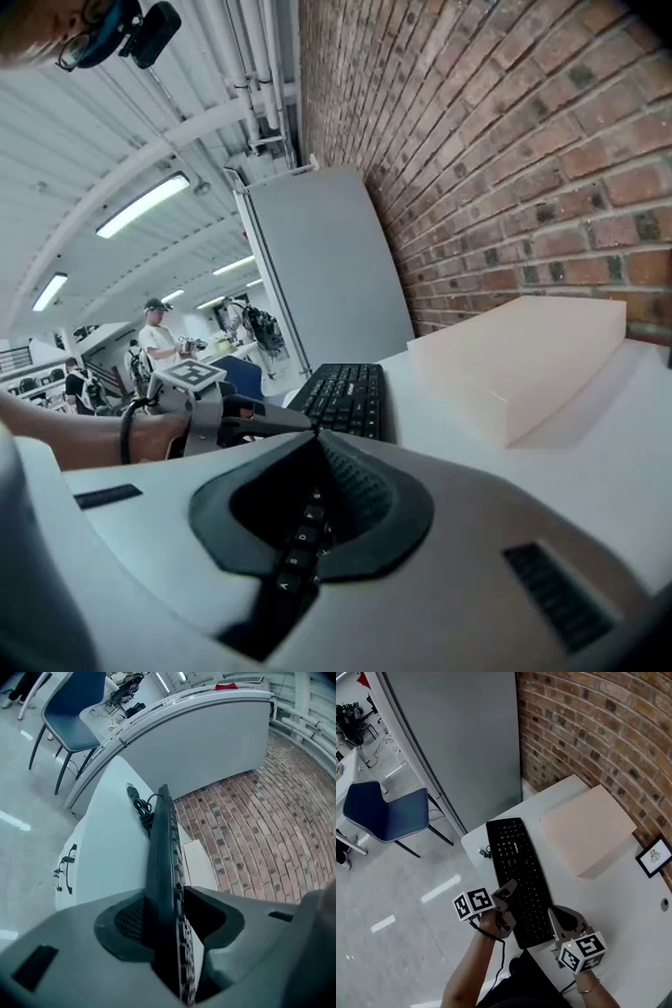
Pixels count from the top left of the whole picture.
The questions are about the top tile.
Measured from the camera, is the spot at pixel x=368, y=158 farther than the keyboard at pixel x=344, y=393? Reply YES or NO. YES.
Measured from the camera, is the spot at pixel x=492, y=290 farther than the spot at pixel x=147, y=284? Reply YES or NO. NO.
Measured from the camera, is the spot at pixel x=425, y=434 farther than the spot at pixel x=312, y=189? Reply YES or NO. NO.
